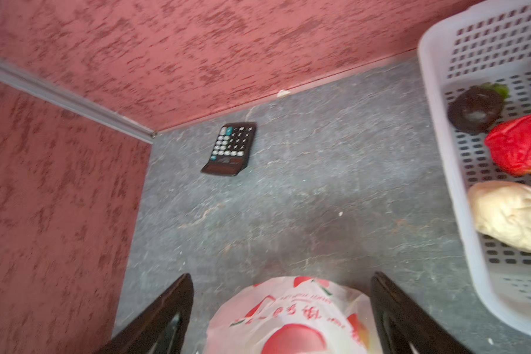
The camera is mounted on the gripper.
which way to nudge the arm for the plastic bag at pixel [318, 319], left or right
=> My answer: right.
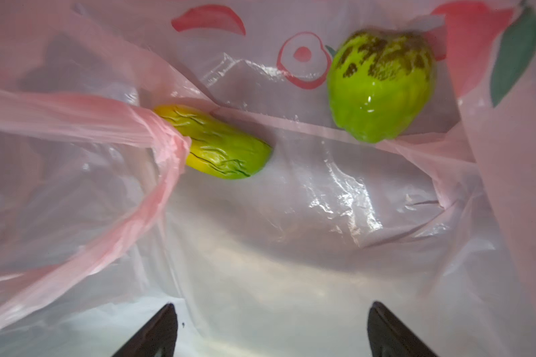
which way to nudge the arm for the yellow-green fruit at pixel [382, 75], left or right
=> My answer: right.
